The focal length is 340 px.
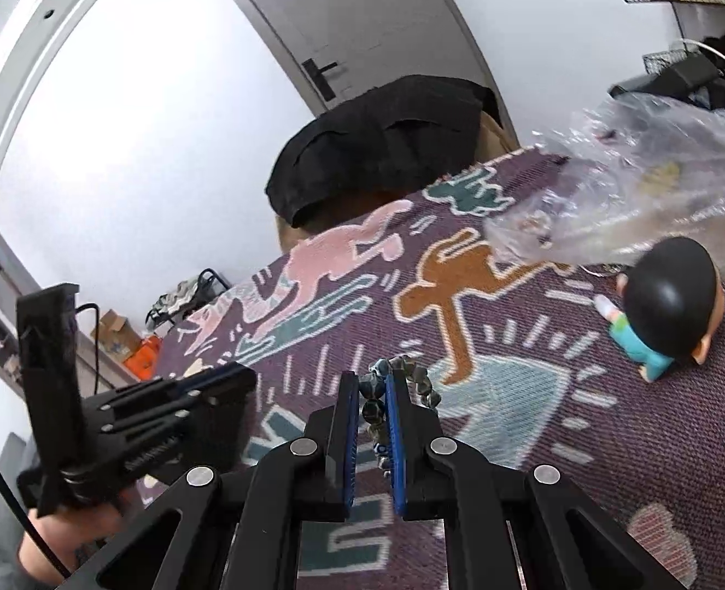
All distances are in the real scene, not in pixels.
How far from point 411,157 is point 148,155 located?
5.551ft

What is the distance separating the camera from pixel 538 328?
0.764 ft

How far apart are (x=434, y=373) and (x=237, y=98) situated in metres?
1.695

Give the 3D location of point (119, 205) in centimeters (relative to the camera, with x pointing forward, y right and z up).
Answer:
(165.5, -152.4, 55.8)

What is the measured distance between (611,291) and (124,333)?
9.347 ft

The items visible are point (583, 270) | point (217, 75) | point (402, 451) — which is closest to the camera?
point (402, 451)

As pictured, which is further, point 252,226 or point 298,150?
point 252,226

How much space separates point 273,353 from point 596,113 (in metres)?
0.458

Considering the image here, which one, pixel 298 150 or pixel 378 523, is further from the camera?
pixel 298 150

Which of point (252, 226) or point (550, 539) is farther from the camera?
point (252, 226)

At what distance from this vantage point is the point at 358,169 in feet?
2.119

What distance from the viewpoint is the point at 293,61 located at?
51.23 inches

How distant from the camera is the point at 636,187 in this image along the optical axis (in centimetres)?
17.0

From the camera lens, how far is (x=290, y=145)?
2.305ft

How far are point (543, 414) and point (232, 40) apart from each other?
183.1 cm

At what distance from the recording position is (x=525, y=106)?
1.213 meters

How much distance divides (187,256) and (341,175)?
1661mm

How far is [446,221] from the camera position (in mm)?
406

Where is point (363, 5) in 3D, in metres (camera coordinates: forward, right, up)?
(1.146, -0.003, 1.352)

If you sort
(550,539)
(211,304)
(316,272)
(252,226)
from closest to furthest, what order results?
(550,539) → (316,272) → (211,304) → (252,226)

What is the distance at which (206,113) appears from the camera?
142.3 centimetres

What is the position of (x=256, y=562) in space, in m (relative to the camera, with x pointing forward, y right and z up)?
(0.039, -0.017, -0.042)

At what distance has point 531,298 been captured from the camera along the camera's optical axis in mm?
257
